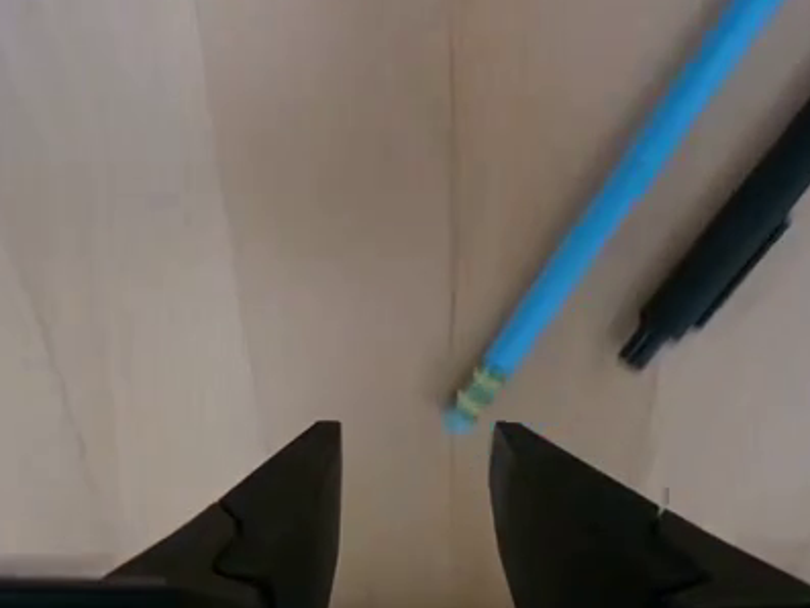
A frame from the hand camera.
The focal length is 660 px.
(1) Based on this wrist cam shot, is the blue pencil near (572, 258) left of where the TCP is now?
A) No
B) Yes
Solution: A
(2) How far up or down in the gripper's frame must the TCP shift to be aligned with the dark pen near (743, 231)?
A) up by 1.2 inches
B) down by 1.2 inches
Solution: A
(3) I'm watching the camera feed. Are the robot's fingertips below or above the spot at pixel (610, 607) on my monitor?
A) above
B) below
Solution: A
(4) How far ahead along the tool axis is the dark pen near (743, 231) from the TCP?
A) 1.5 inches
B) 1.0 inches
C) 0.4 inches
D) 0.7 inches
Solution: A
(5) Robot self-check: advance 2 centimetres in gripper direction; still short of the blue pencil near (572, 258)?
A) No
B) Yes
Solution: B
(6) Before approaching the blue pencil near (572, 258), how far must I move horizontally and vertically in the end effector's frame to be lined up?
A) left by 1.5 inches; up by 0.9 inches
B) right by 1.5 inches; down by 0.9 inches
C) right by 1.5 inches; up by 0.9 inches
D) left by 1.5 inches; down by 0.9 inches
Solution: C
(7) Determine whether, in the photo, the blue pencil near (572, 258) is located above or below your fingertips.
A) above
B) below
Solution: A
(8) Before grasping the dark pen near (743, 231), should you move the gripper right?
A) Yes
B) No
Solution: A
